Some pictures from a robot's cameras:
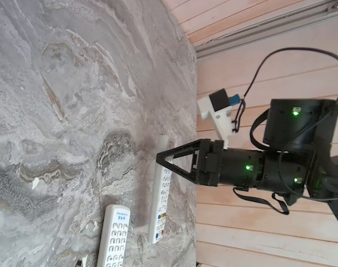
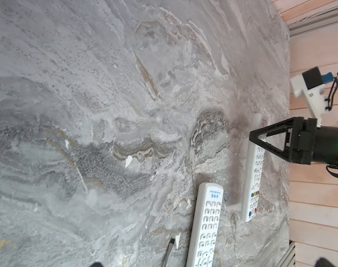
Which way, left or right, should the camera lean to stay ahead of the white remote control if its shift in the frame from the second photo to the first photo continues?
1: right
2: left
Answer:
2: left
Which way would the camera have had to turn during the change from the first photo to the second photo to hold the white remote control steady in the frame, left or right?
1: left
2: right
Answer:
2: right
